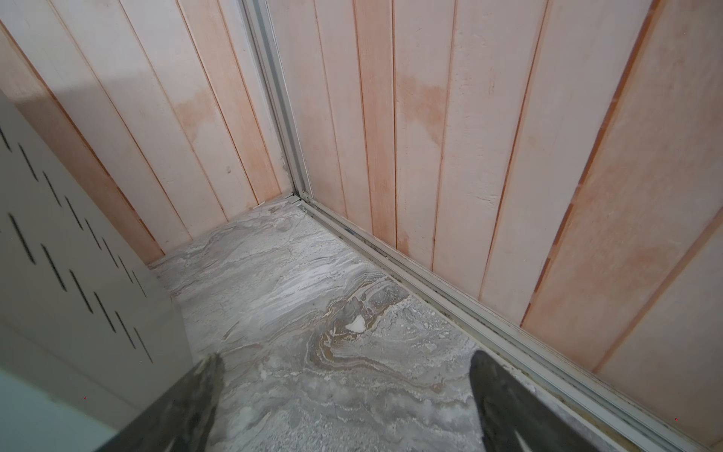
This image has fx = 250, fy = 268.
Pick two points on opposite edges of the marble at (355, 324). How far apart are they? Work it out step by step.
True size ≈ 30.6 cm
Edge pixels: (185, 325), (453, 324)
Size in pixels = sqrt((453 - 185)^2 + (325 - 324)^2) = 268 px
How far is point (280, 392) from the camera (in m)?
0.23
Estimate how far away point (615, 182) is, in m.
0.18
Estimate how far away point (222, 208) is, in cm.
49.4
